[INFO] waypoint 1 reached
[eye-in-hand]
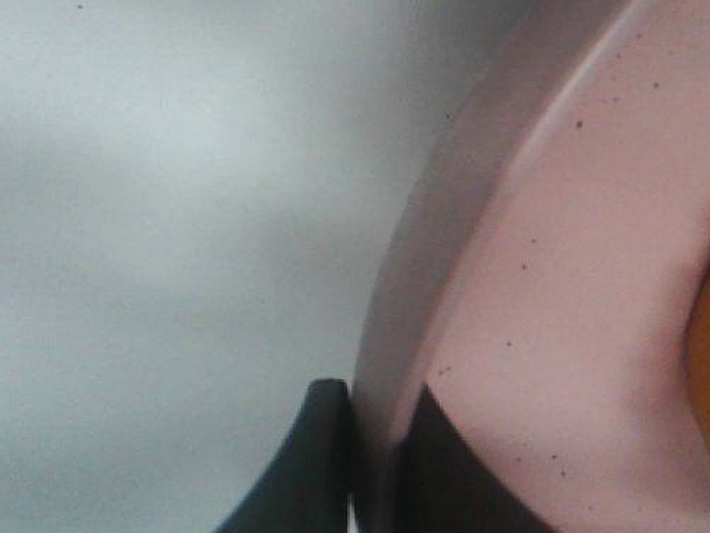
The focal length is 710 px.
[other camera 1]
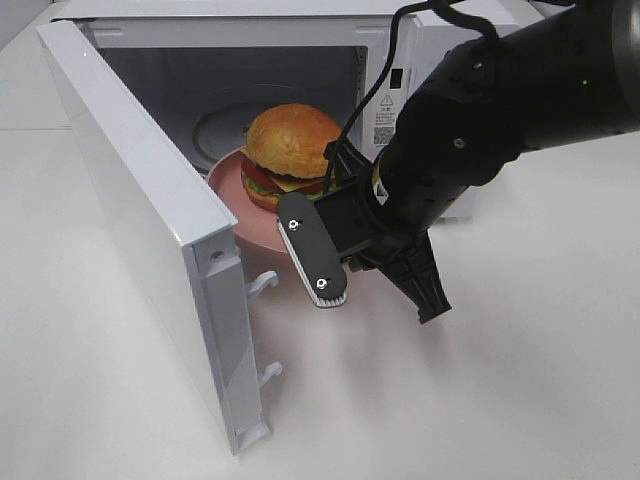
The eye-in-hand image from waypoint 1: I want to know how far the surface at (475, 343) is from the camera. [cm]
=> 12.7cm.
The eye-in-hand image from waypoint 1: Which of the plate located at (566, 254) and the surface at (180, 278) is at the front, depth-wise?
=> The plate located at (566, 254).
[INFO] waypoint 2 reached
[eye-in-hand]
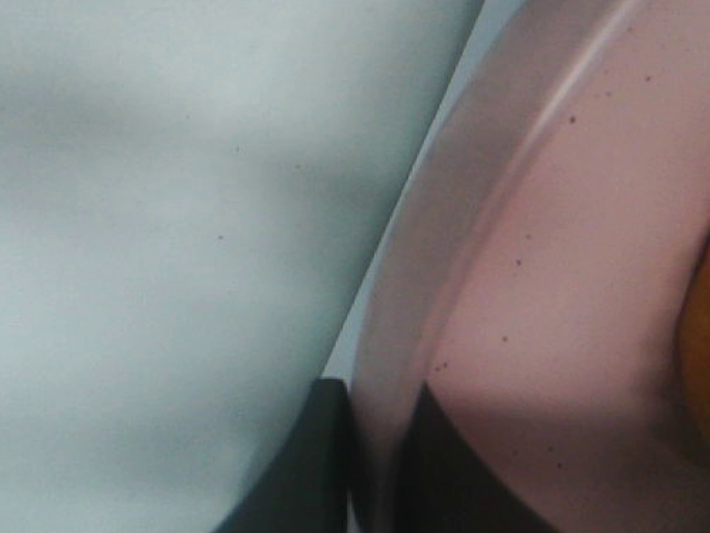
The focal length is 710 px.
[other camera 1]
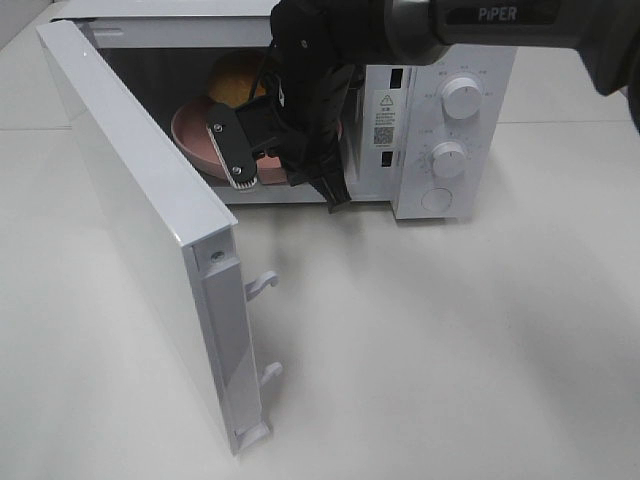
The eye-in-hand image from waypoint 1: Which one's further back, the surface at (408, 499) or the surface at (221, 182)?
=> The surface at (221, 182).
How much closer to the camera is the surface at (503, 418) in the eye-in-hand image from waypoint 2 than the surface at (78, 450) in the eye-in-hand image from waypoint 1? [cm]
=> 6.2cm.
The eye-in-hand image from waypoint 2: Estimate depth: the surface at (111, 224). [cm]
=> 17.9cm.
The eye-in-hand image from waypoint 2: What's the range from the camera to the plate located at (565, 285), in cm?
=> 13.2cm.
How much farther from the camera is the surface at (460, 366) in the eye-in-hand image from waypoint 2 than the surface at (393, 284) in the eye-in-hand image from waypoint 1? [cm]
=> 2.9cm.
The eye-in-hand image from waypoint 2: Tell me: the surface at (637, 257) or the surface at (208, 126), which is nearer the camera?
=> The surface at (637, 257).
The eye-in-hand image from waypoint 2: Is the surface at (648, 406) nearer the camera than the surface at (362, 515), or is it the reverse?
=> The surface at (362, 515).
